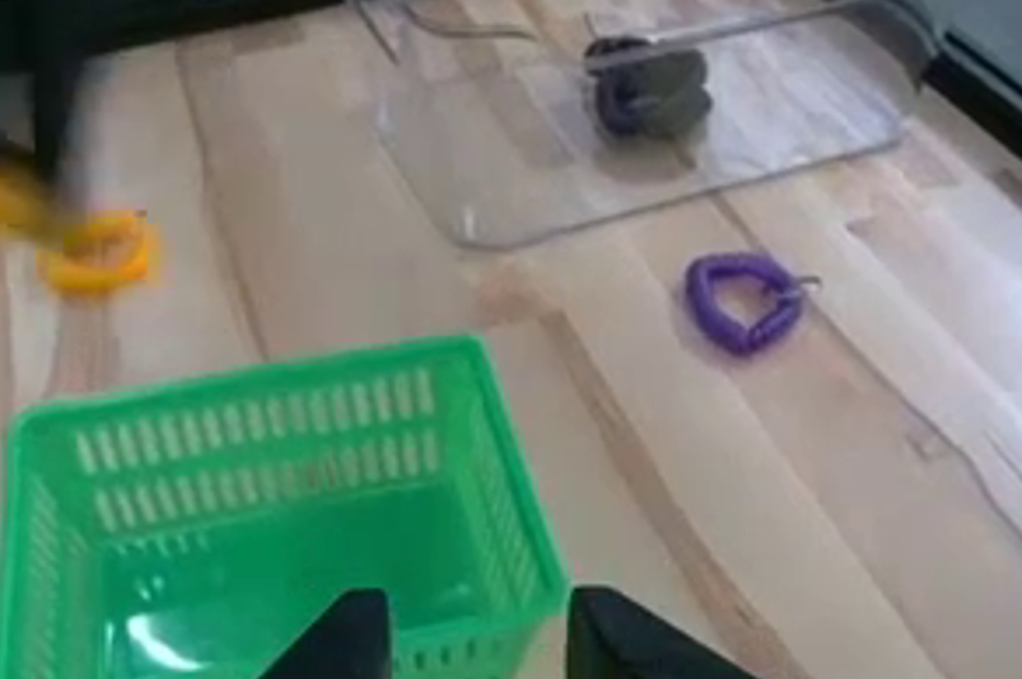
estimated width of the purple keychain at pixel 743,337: 4.8 cm.
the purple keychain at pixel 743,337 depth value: 43.6 cm.
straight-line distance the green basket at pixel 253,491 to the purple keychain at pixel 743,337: 19.6 cm.
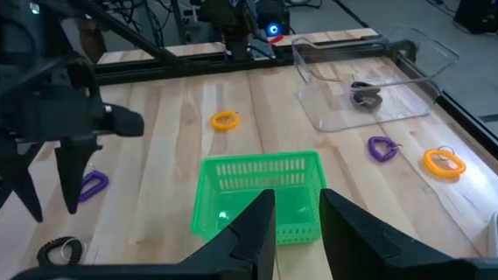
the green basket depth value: 38.5 cm.
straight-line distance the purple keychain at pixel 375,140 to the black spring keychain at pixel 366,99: 6.9 cm.
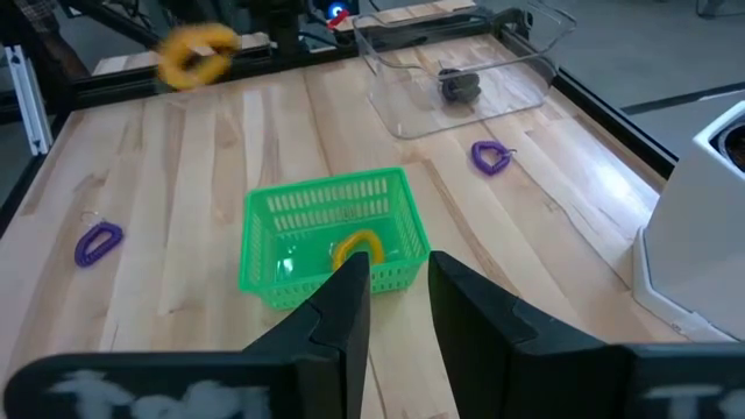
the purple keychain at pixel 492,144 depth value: 46.2 cm.
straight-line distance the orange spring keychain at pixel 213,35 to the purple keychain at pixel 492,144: 33.4 cm.
